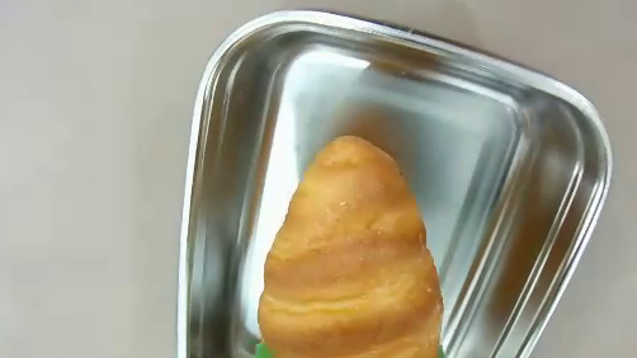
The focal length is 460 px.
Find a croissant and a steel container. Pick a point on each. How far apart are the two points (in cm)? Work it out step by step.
Croissant: at (349, 286), depth ≈ 11.5 cm
Steel container: at (533, 172), depth ≈ 17.3 cm
Gap in the image plane ≈ 8.1 cm
Depth gap = 17.3 - 11.5 = 5.8 cm
Total distance = √(gap in the image plane² + depth gap²) = √(8.1² + 5.8²) = 10.0 cm
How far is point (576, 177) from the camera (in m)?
0.141
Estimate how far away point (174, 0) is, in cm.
15.8
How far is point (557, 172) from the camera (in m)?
0.154
